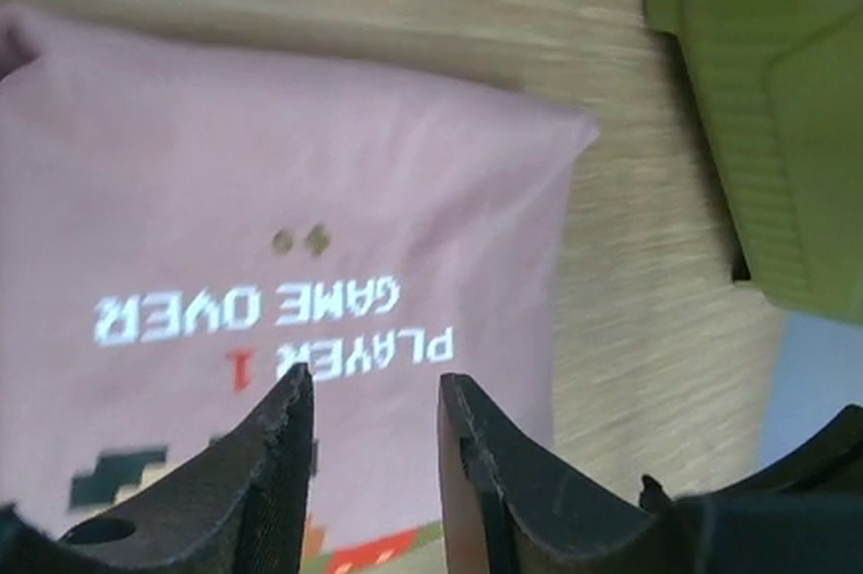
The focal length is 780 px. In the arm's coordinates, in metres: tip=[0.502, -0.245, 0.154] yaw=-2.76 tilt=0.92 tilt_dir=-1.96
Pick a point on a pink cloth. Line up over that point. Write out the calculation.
Pink cloth: at (168, 221)
Going straight down, the gripper lands at: (126, 273)
Error right in the image ~ 0.015 m
Error up in the image ~ 0.013 m
Image right, in the arm's axes = (cos(yaw), sin(yaw)) = (cos(-2.76), sin(-2.76)) = (-0.928, -0.372)
Image up, in the arm's axes = (-sin(yaw), cos(yaw)) = (0.372, -0.928)
Move = error right * image right + error up * image up = 0.015 * (-0.928, -0.372) + 0.013 * (0.372, -0.928) = (-0.009, -0.018) m
Target = tip + move = (0.502, -0.245) + (-0.009, -0.018) = (0.493, -0.263) m
Distance to move = sqrt((-0.009)**2 + (-0.018)**2) = 0.02012 m
Lined up to begin with (within 0.02 m)? 0.02012 >= 0.02, so no
